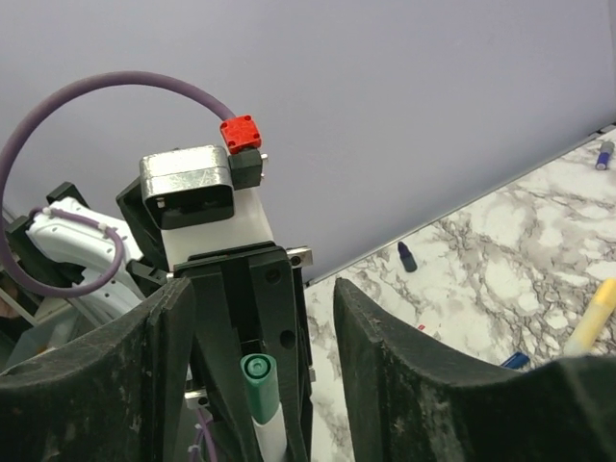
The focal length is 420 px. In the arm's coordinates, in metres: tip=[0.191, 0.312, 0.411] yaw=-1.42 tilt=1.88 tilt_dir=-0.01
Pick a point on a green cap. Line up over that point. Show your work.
Green cap: pixel (259, 370)
Spot straight below the gripper: below the picture
Error right in the picture ≈ -0.012 m
Error up in the picture ≈ -0.018 m, ignoring height (the point only appears above the landing spot because of the viewpoint)
Picture right, in the arm's axes = (cos(yaw), sin(yaw)) = (cos(-1.42), sin(-1.42)) = (0.150, -0.989)
Picture up, in the arm's axes = (-sin(yaw), cos(yaw)) = (0.989, 0.150)
Move = error right × picture right + error up × picture up = -0.012 × (0.150, -0.989) + (-0.018) × (0.989, 0.150) = (-0.020, 0.009) m
Target = tip + move = (0.191, 0.312) + (-0.020, 0.009) = (0.171, 0.321) m
Distance to move = √((-0.020)² + 0.009²) = 0.022 m
Lined up to begin with (within 0.02 m)? 0.022 ≥ 0.02, so no
